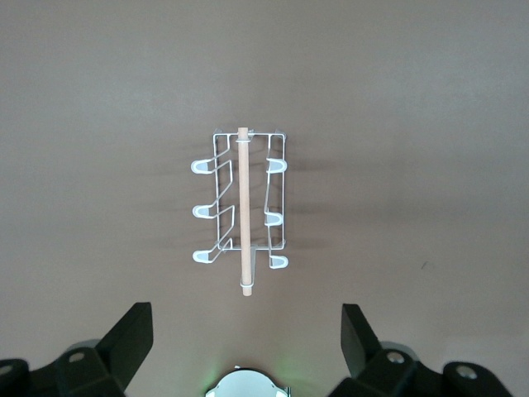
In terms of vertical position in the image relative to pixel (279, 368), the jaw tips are further up.
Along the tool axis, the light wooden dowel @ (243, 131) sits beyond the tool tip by 10.9in.
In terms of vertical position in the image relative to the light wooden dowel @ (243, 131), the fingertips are further down.
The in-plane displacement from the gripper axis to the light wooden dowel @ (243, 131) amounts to 0.9in left and 5.2in up.
